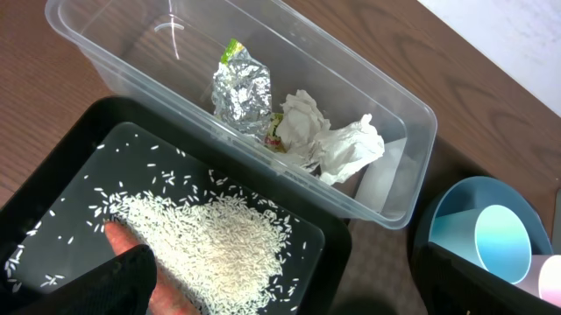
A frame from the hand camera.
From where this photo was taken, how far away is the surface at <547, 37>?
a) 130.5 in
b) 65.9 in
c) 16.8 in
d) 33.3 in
c

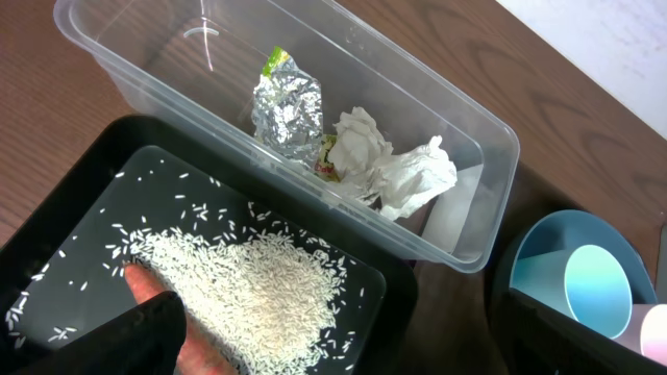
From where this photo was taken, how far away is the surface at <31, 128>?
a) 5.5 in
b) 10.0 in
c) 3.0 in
b

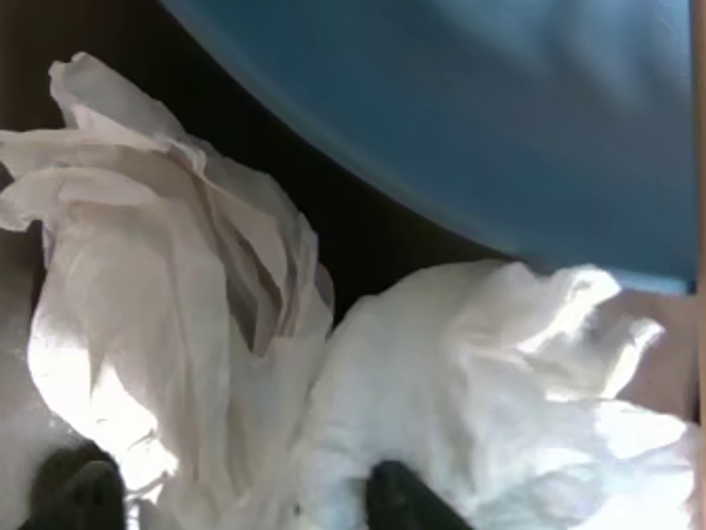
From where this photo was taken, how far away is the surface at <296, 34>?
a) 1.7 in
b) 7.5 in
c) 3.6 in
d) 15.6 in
c

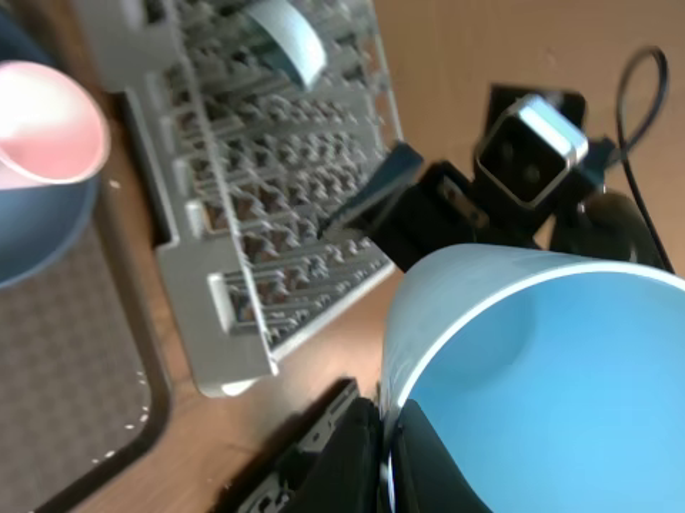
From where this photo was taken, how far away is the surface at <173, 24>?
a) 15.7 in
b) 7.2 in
a

